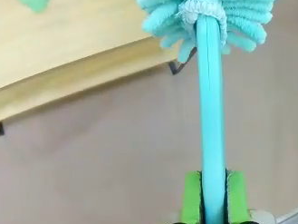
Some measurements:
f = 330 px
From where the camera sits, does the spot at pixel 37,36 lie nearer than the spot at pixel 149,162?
Yes
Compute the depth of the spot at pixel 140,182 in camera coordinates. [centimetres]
68.1
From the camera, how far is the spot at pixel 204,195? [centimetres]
12.4
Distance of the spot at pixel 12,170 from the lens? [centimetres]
65.8
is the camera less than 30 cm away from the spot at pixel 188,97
No
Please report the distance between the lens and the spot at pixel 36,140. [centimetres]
67.0
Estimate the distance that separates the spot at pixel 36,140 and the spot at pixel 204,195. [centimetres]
60.5
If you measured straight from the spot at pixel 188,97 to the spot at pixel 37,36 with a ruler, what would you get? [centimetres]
42.1
